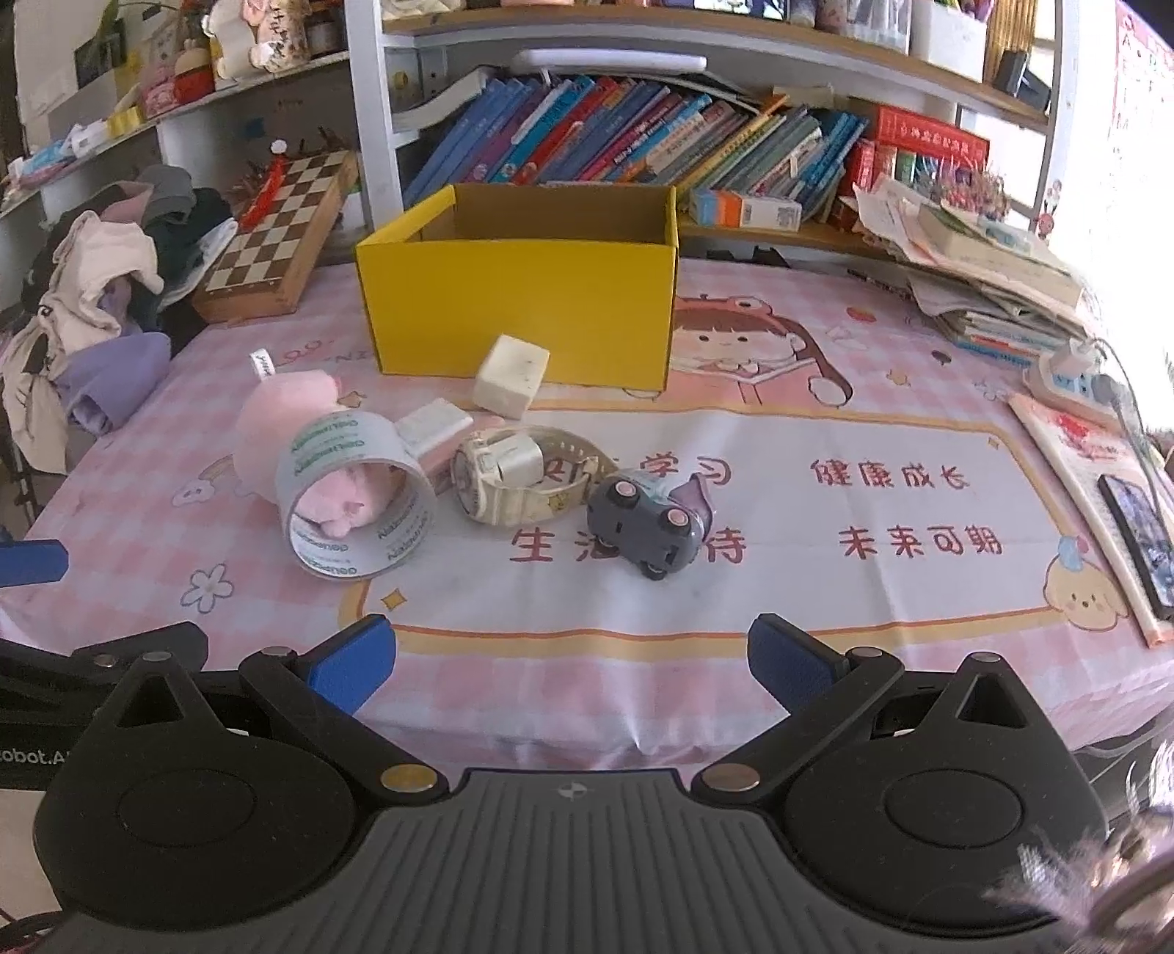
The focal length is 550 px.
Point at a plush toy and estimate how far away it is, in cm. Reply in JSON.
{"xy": [348, 498], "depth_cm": 28.4}
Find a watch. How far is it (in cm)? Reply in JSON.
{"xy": [495, 472], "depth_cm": 29.3}
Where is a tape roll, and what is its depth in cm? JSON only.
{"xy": [348, 439], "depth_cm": 25.1}
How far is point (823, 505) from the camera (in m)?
0.324
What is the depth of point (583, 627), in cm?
26.6
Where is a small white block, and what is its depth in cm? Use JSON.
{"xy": [511, 372], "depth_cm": 37.7}
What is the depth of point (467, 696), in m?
0.239
